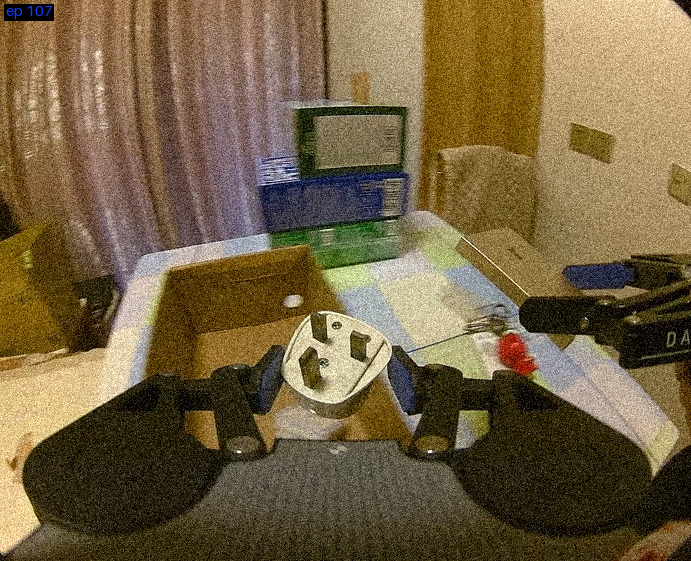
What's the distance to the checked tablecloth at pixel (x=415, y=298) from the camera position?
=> approx. 56.7 centimetres
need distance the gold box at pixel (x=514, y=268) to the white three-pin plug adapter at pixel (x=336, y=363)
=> approx. 11.7 centimetres
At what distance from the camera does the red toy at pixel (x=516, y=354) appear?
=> approx. 38.0 centimetres
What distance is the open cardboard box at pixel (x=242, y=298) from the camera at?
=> approx. 47.4 centimetres
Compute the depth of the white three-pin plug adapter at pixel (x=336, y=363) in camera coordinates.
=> approx. 14.3 centimetres
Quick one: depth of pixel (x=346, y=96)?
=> approx. 118.6 centimetres
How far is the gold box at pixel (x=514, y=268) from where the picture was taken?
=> approx. 17.1 centimetres
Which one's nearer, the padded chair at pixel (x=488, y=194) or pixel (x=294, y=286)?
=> pixel (x=294, y=286)
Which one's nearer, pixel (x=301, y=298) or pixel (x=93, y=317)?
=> pixel (x=301, y=298)
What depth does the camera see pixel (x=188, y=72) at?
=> approx. 112.5 centimetres
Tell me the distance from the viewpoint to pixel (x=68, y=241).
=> approx. 126.7 centimetres
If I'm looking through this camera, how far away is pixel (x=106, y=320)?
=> approx. 121.7 centimetres
